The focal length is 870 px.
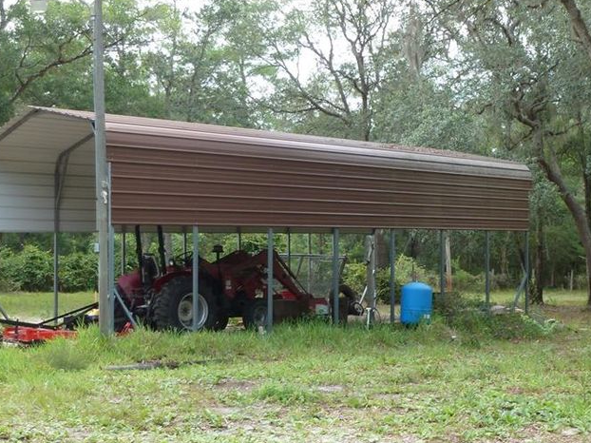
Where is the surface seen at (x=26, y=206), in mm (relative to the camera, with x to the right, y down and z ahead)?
(-4678, -250, 15355)

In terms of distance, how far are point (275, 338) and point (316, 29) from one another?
18957 mm

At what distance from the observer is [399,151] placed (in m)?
16.0

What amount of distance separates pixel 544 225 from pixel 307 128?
845 centimetres

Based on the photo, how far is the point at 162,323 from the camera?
13096 mm

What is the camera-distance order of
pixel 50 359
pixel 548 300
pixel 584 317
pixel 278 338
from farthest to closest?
1. pixel 548 300
2. pixel 584 317
3. pixel 278 338
4. pixel 50 359

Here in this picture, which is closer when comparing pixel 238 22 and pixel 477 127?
pixel 477 127

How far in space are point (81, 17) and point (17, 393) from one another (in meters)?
16.5

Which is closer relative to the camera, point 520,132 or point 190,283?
point 190,283

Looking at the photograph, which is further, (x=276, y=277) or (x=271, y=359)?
(x=276, y=277)

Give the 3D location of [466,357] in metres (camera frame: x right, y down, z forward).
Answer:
(2.24, 1.79, 11.31)

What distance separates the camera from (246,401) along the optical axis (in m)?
8.05

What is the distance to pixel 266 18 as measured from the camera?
2917cm

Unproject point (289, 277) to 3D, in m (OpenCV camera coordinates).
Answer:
(-0.10, 0.96, 15.00)

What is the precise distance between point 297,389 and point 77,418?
2281 millimetres

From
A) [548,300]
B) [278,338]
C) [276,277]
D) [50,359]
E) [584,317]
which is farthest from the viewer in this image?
[548,300]

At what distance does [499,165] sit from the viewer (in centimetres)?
1785

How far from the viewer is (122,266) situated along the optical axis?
15.9m

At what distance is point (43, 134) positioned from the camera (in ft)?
45.6

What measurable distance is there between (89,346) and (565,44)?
13.1m

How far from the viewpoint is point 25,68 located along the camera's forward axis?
22.9 metres

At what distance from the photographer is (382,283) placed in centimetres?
2330

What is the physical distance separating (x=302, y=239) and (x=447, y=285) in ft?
26.1
